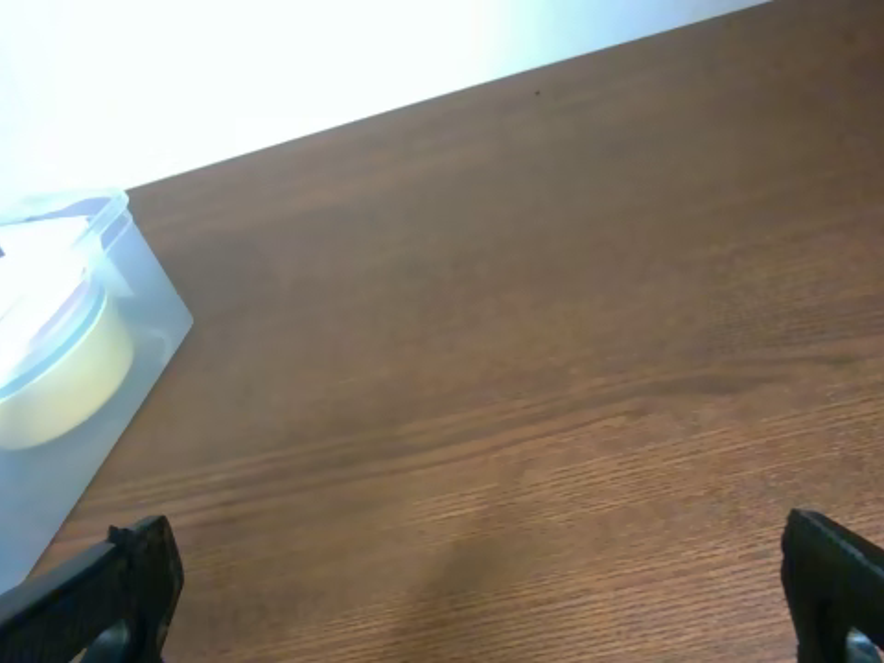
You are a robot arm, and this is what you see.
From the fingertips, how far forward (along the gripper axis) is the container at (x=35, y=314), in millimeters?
180 millimeters
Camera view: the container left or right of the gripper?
left
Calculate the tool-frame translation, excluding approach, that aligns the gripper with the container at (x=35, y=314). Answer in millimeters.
left by 201 millimeters; down by 37 millimeters
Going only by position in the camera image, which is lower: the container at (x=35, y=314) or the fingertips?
the fingertips
